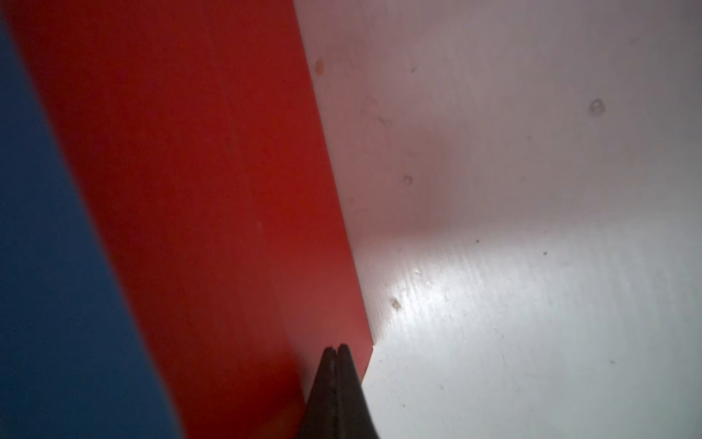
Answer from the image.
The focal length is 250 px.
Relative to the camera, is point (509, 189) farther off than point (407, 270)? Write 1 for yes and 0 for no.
0
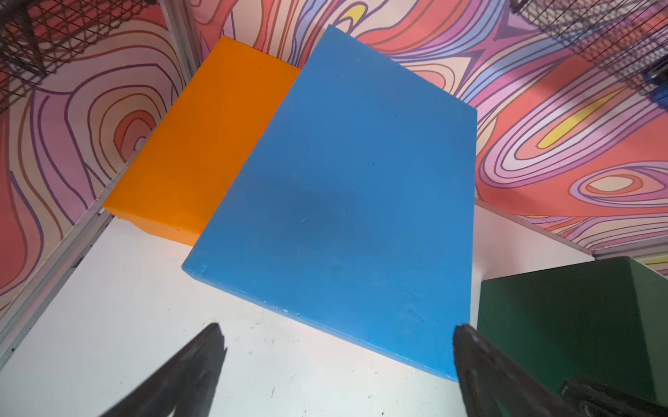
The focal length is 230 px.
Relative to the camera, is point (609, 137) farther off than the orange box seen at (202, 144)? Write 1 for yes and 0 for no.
1
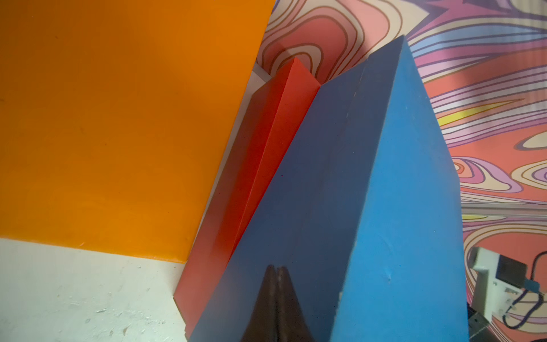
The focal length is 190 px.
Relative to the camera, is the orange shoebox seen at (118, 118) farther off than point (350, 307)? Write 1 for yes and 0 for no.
1
